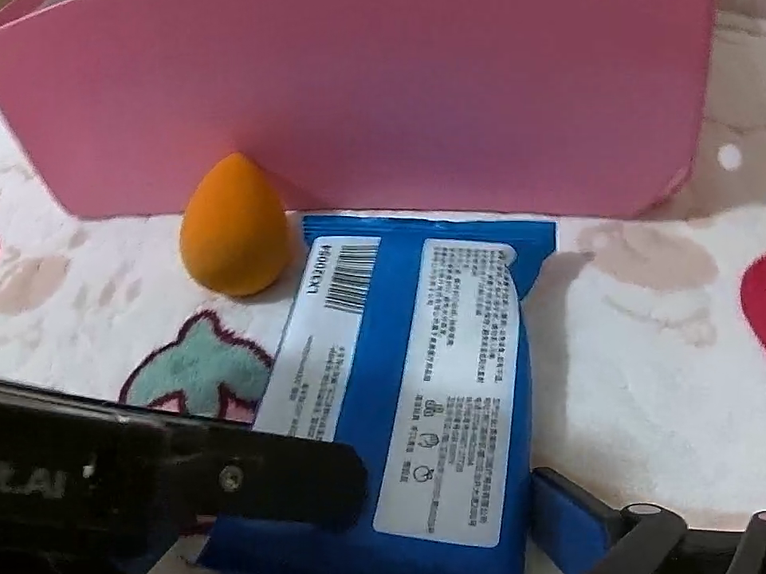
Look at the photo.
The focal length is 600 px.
If this photo were mirrored left-to-right, would the sponge at pixel <233, 242> appear on the left or right of the pack at pixel <422, 398>?

Right

For a person standing where the camera is and facing the same way, which hand, left or right, is nearer to the sponge at pixel <233, 242>?

Left

If someone viewed this photo upside down, would the sponge at pixel <233, 242> look lower than the pack at pixel <422, 398> to them?

Yes

